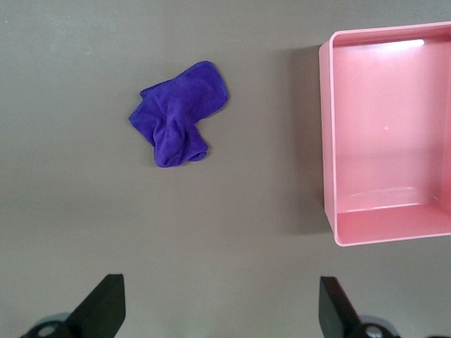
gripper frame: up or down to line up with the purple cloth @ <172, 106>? up
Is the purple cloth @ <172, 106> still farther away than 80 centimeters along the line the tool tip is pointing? nope
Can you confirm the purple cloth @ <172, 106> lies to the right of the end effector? nope
